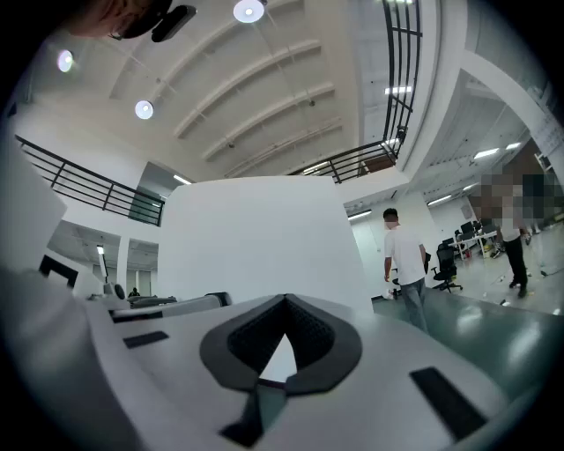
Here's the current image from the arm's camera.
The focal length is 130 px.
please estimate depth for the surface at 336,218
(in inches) Approx. 44.1 inches
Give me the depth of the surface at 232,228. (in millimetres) Approx. 1570 millimetres
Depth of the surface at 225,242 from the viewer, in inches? Approx. 61.5 inches
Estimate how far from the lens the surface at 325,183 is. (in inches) Approx. 49.2 inches
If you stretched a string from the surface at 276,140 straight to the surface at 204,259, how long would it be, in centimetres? Approx. 502.1 centimetres
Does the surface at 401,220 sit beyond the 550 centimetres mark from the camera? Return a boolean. False
